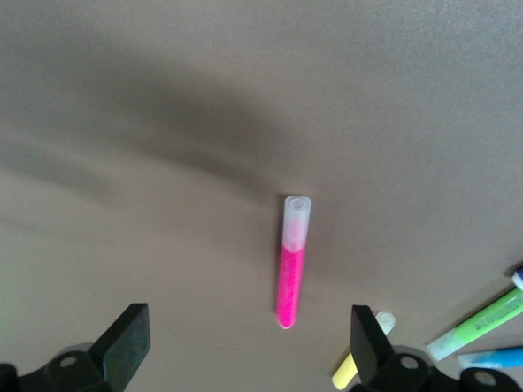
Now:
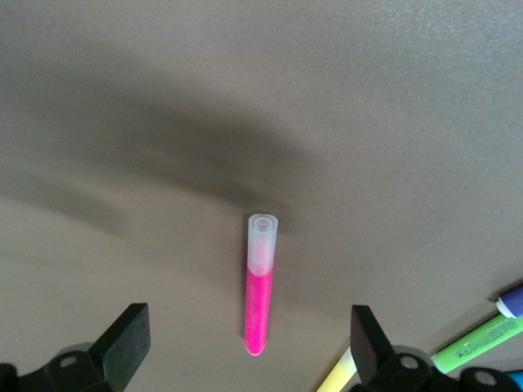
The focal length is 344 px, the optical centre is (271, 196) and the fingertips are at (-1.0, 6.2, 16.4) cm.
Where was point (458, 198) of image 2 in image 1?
[476, 178]
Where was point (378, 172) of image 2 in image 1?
[402, 155]
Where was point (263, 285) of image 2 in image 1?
[296, 261]
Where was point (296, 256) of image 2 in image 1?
[325, 233]
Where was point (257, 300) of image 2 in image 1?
[290, 275]
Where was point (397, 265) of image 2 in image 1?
[419, 241]
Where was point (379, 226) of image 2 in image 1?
[402, 205]
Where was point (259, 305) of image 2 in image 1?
[292, 280]
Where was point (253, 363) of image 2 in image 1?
[283, 336]
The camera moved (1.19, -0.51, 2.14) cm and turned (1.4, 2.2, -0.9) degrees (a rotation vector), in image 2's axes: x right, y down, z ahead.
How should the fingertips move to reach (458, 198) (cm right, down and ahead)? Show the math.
Match in image 1: (476, 178)
Lens distortion: small
Without the rotation = (476, 178) rotated by (-1.4, -2.2, 0.9) degrees = (459, 190)
Disparity in y = 190 - 198 = -8 px, too small to triangulate
Depth by eye ≈ 17.8 cm
Right of the camera = (x - centre x) × depth / focal length = (458 - 271) × 17.8 / 344 = 9.7 cm
Down from the camera = (y - centre y) × depth / focal length = (198 - 196) × 17.8 / 344 = 0.1 cm
Offset = (right, down, depth) - fingertips = (9.7, 0.1, 17.8) - (-1.0, 6.2, 16.4) = (10.7, -6.1, 1.4) cm
Would closing now pinch that exact spot? no
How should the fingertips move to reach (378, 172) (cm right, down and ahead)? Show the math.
Match in image 1: (402, 155)
Lens distortion: small
Without the rotation = (402, 155) rotated by (-1.4, -2.2, 0.9) degrees = (387, 166)
Disparity in x = 387 - 378 = 9 px, too small to triangulate
Depth by eye ≈ 16.7 cm
Right of the camera = (x - centre x) × depth / focal length = (378 - 271) × 16.7 / 344 = 5.2 cm
Down from the camera = (y - centre y) × depth / focal length = (172 - 196) × 16.7 / 344 = -1.2 cm
Offset = (right, down, depth) - fingertips = (5.2, -1.2, 16.7) - (-1.0, 6.2, 16.4) = (6.2, -7.4, 0.3) cm
Would closing now pinch that exact spot? no
